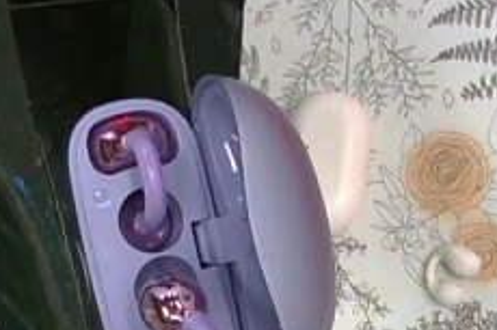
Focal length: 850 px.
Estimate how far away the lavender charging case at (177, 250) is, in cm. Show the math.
True size ≈ 4.7 cm
Endpoints: (90, 273), (324, 212)
Size in pixels = √((324 − 90)² + (273 − 212)²) = 242 px
Depth = focal length × true size ÷ size in pixels = 850 × 4.7 ÷ 242 = 16.5 cm
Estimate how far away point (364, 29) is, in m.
0.419
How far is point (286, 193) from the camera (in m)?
0.156
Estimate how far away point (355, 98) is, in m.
0.417
